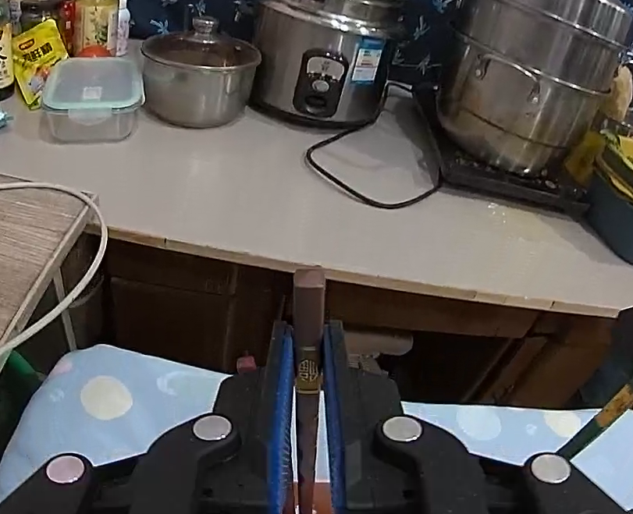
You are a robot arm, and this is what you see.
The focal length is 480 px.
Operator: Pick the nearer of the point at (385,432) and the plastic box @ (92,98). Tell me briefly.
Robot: The point at (385,432), it seems.
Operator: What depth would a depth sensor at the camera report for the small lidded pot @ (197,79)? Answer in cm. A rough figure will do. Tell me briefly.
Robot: Approximately 63 centimetres.
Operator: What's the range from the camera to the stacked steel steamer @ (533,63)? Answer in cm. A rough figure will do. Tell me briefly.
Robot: It's about 58 centimetres away.
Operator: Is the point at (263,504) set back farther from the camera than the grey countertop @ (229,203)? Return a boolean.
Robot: False
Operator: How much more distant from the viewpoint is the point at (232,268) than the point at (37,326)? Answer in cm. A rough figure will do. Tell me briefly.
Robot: Roughly 36 centimetres.
